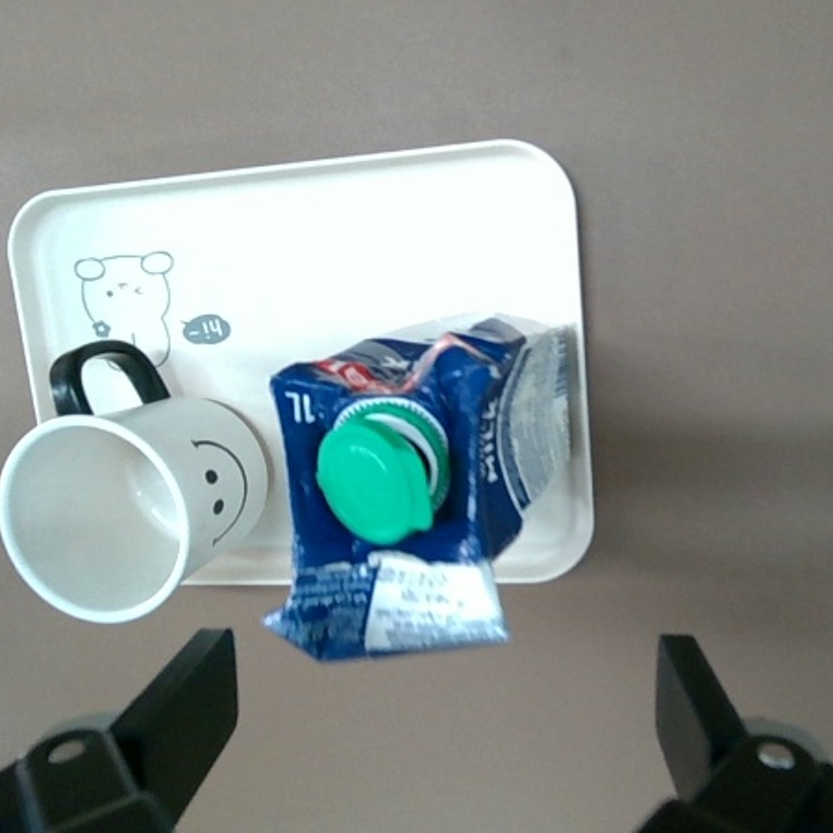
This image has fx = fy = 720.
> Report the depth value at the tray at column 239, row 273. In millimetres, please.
382
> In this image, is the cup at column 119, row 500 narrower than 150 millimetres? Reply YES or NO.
YES
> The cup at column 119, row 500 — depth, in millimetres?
384
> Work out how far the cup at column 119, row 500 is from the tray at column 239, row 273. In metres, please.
0.139
